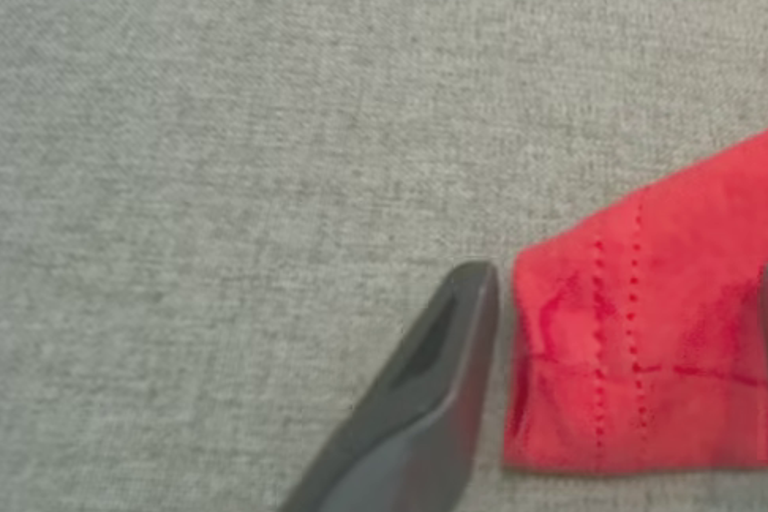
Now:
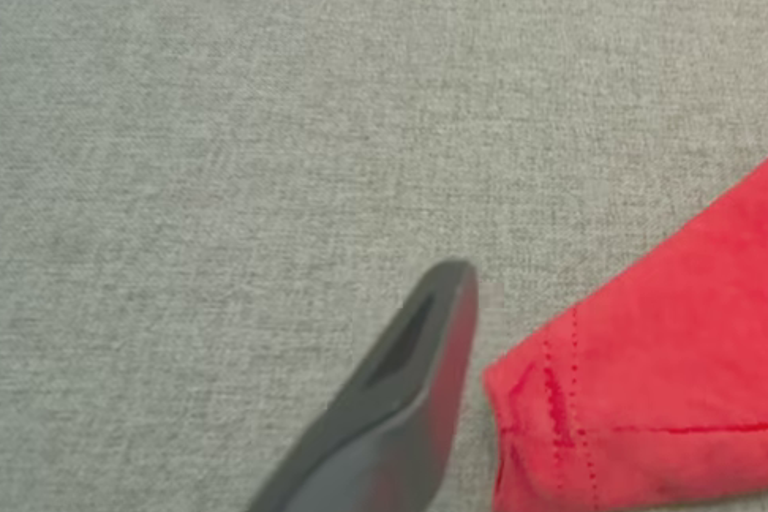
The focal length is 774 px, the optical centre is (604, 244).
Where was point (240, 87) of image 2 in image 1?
out of view
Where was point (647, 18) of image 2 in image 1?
[631, 72]
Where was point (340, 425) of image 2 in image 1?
on the gripper
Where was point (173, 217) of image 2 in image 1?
out of view
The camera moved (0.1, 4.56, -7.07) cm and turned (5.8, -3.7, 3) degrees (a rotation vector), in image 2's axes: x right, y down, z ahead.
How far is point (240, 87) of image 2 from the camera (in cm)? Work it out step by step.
Same point in image 1: out of view, so can't triangulate
Depth: about 18.5 cm
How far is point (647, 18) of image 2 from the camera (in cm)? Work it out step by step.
Same point in image 1: (631, 72)
Lens distortion: small
Without the rotation = (631, 72) rotated by (-5.8, 3.7, -3) degrees = (673, 150)
Shift in y = 150 - 18 = 132 px
Pixels from centre = 150 - 244 = -94 px
Depth = (focal length * move down - pixels from centre * move ahead) / shift = (774 * 4.56 - (-94) * (-7.07)) / 132 = (3529.44 - 664.58) / 132 = 2864.86 / 132 = 21.7 cm
